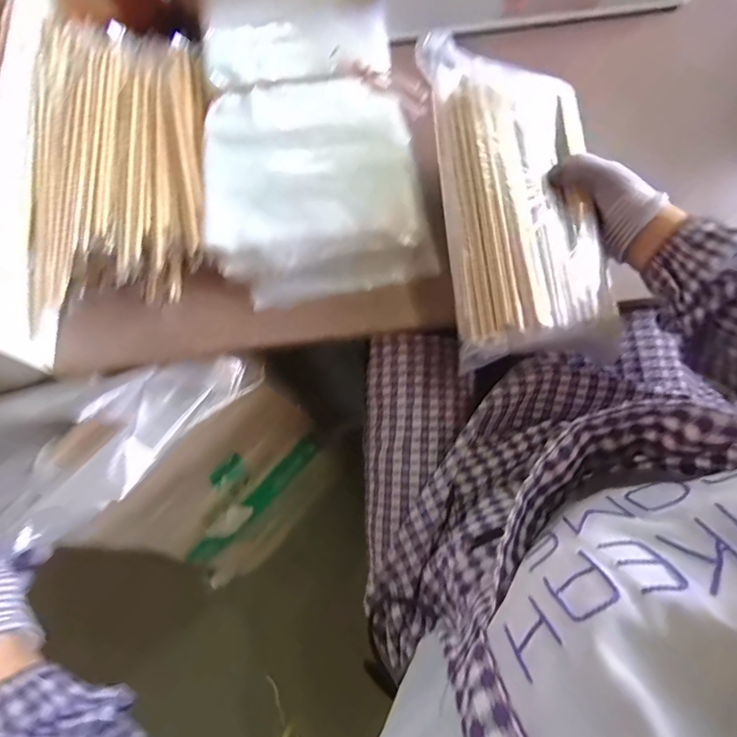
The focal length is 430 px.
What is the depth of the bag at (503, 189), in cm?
39.2
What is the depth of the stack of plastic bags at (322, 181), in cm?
46.4
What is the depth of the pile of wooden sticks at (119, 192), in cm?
45.8
